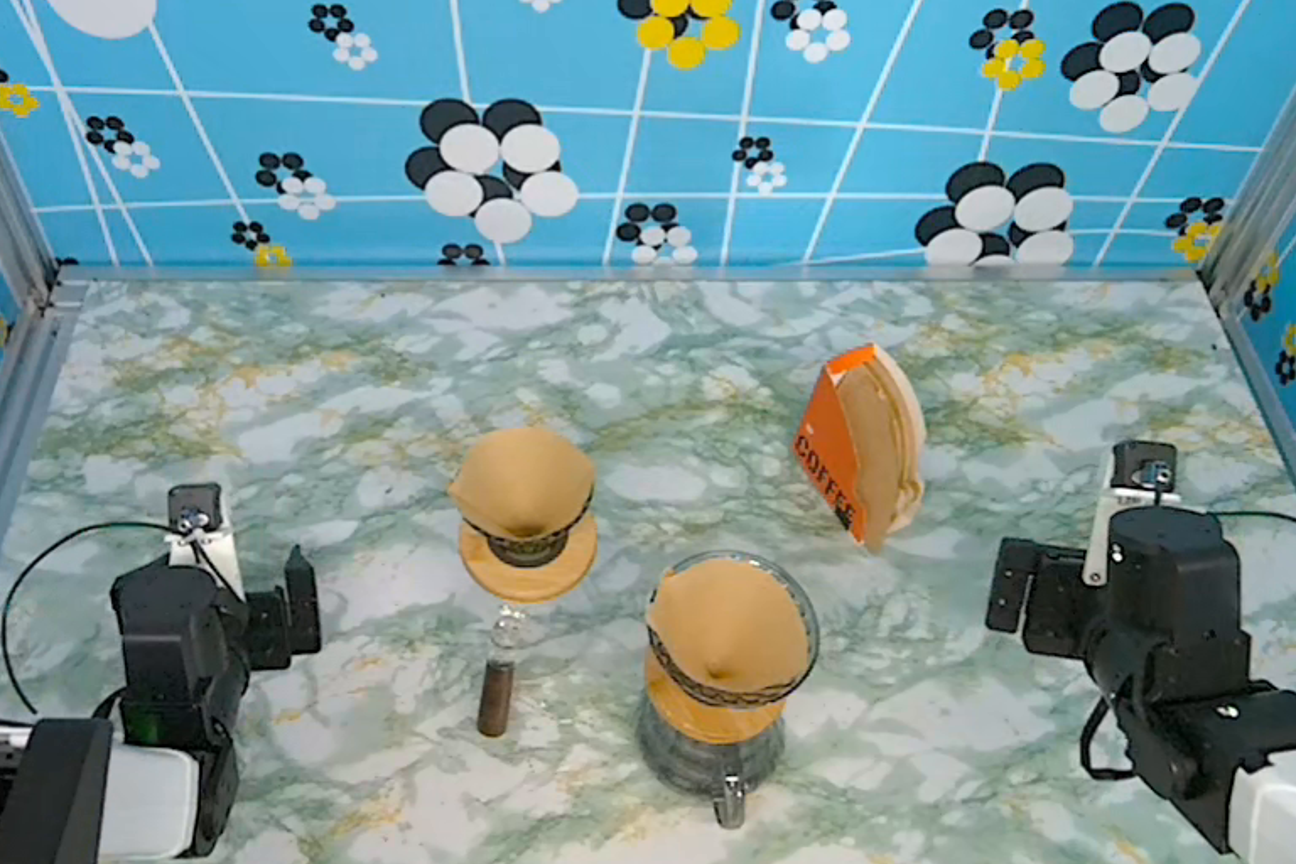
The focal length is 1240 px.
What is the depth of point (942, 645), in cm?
97.4
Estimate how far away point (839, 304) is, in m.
1.21
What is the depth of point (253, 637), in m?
0.86
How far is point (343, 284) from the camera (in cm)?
122.9
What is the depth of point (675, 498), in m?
1.07
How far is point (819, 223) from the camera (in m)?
1.23
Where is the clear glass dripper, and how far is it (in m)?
(734, 628), 0.829 m
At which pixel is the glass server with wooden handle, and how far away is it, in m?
(496, 684), 0.878 m
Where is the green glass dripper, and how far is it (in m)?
(513, 550), 0.898 m
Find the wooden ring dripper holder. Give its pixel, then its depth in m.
(552, 581), 0.880 m
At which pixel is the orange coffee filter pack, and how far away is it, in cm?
(863, 422), 102.3 cm
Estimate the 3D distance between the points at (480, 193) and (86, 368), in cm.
40.4
